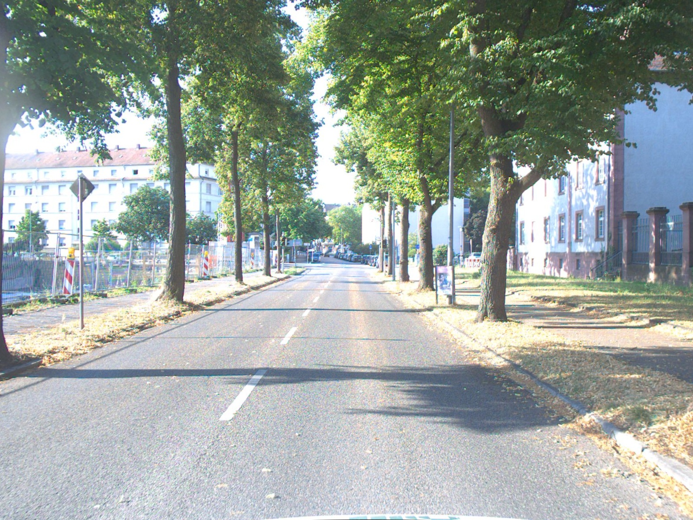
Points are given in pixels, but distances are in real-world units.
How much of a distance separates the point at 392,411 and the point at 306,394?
128 centimetres

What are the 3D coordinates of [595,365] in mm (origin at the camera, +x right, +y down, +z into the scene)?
(3387, 1368, 9405)

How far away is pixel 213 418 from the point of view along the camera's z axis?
6.90 m

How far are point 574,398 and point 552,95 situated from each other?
7839 mm

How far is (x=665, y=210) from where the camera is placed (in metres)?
34.5

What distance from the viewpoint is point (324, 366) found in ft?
33.6

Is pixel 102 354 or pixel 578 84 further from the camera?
pixel 578 84

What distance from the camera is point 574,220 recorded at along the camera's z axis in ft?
154

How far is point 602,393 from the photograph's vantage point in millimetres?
7309

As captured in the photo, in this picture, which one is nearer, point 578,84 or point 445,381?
point 445,381

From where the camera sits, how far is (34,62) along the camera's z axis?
1026 centimetres

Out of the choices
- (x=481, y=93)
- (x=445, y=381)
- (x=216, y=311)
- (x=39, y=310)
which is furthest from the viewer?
(x=216, y=311)

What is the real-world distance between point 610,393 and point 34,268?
16.6m

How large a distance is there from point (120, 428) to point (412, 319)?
1271 cm

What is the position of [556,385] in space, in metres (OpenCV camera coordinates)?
(2.46, 1.40, 8.12)

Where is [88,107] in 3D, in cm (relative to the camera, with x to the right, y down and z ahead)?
(-390, -220, 1071)

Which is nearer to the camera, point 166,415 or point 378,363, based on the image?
point 166,415

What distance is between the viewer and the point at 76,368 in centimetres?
1061

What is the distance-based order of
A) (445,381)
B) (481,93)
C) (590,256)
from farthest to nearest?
(590,256) > (481,93) > (445,381)

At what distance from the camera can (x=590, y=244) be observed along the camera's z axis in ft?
144

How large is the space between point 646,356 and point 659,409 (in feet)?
15.7

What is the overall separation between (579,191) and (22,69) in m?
40.8

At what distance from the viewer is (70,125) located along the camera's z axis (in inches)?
415
